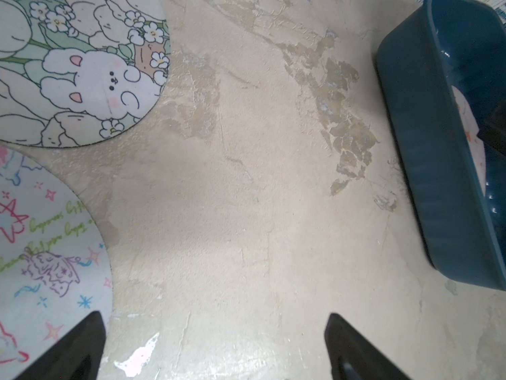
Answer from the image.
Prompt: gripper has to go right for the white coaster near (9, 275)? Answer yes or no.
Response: no

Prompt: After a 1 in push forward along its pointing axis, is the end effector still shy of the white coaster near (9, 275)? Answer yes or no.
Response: yes

